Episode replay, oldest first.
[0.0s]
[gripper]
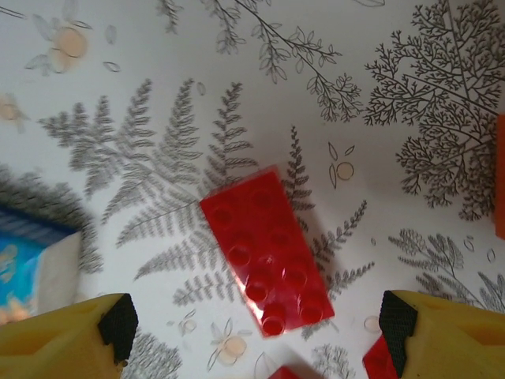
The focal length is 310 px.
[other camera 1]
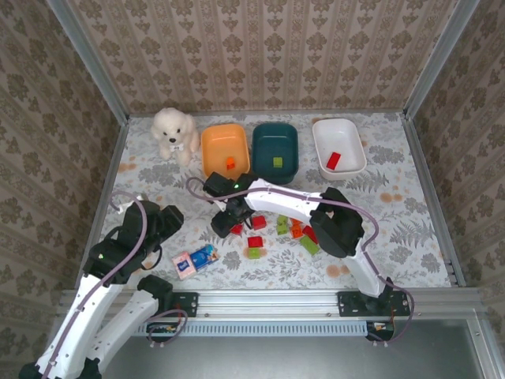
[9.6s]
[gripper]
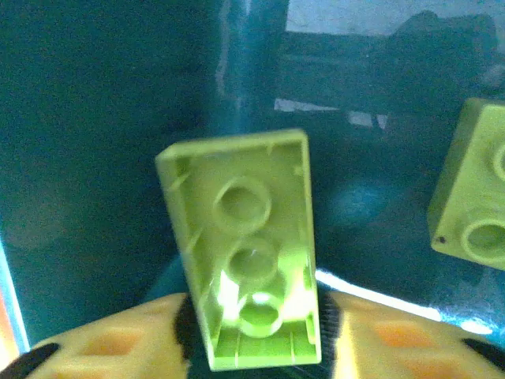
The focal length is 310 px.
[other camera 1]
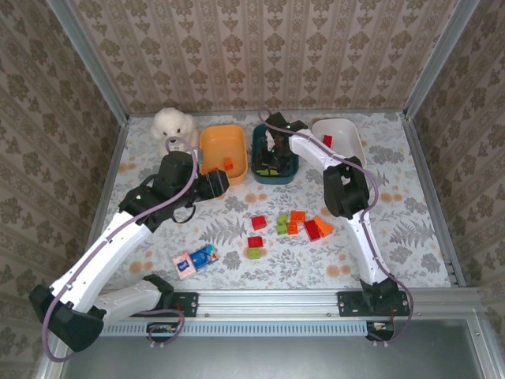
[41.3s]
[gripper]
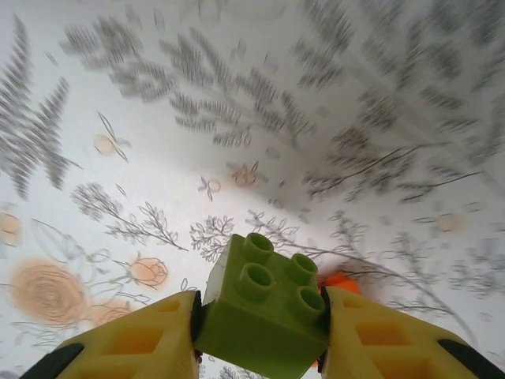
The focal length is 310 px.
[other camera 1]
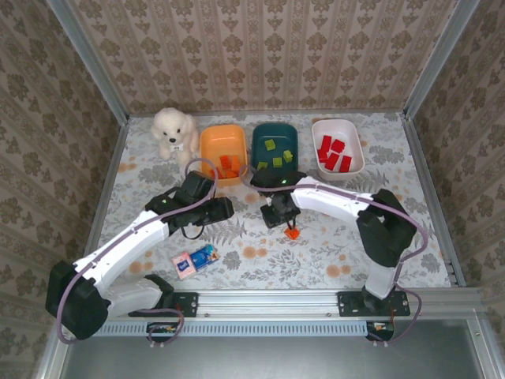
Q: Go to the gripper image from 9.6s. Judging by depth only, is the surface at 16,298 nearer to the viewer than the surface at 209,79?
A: yes
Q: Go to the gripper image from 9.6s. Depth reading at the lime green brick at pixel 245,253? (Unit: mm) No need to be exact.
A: Somewhere near 86 mm.
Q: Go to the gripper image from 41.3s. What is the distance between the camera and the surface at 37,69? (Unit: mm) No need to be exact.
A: I'd estimate 130 mm.
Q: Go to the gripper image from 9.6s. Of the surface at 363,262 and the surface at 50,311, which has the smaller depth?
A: The closer one is the surface at 50,311.
